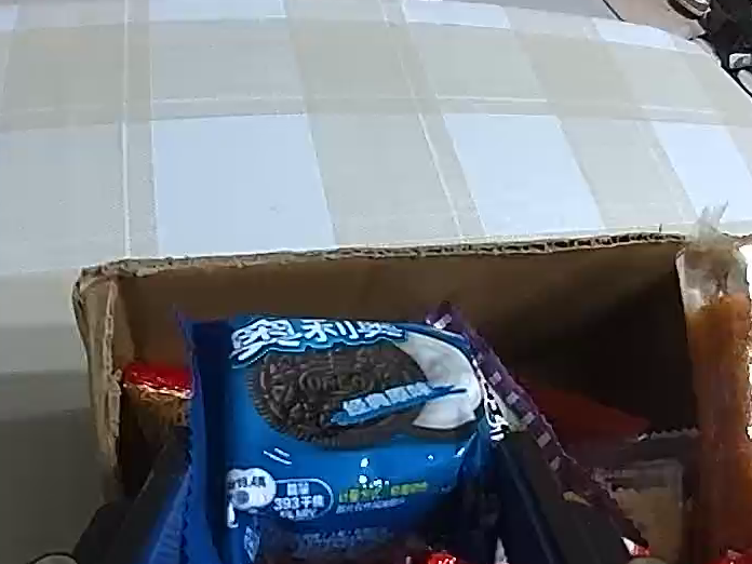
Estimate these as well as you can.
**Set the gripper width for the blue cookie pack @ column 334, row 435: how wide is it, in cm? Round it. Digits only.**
5

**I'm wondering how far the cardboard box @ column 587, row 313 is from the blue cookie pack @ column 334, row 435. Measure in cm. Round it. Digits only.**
14

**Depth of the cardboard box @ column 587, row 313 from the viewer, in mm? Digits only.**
220

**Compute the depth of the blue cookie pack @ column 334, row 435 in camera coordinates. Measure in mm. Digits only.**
105

